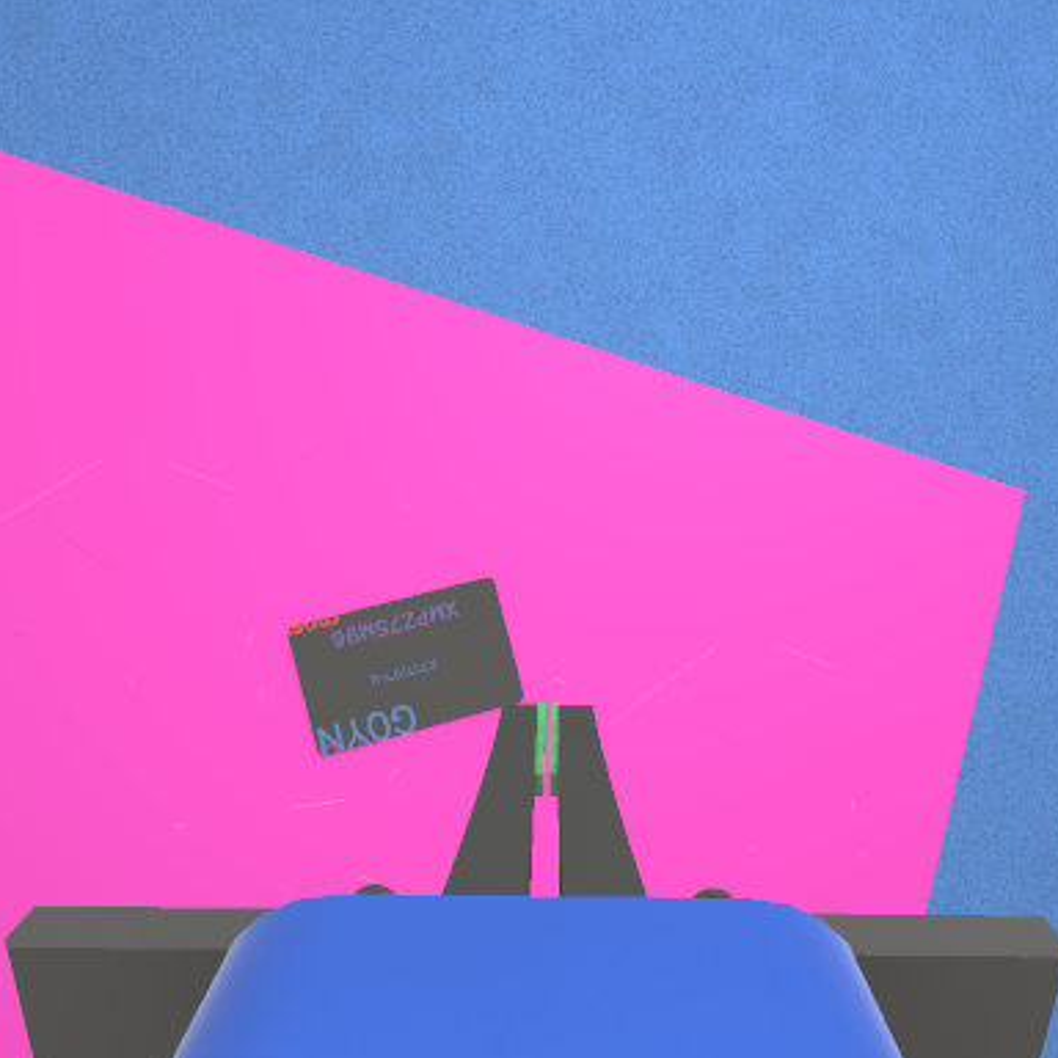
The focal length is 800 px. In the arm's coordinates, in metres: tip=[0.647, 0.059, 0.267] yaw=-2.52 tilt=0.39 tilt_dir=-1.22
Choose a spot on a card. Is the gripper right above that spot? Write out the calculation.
Card: pixel (406, 665)
Going straight down, the gripper lands at: (502, 670)
Offset right in the image ≈ -0.040 m
Offset up in the image ≈ 0.001 m
Image right, in the arm's axes = (cos(yaw), sin(yaw)) = (cos(-2.52), sin(-2.52)) = (-0.813, -0.582)
Image up, in the arm's axes = (-sin(yaw), cos(yaw)) = (0.582, -0.813)
Move = offset right · image right + offset up · image up = -0.040 · (-0.813, -0.582) + 0.001 · (0.582, -0.813) = (0.033, 0.022) m
Goal = tip + move = (0.647, 0.059) + (0.033, 0.022) = (0.680, 0.081) m
Distance to move = √(0.033² + 0.022²) = 0.040 m
Lined up (within 0.02 m)? 0.040 ≥ 0.02, so no
